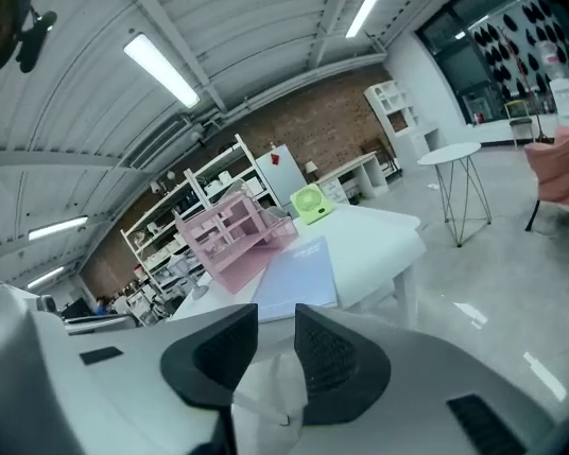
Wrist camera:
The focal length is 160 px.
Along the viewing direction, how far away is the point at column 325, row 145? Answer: Approximately 9.3 feet.
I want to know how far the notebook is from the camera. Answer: Approximately 1.1 feet.
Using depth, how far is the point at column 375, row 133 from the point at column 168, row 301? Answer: Approximately 17.4 feet.
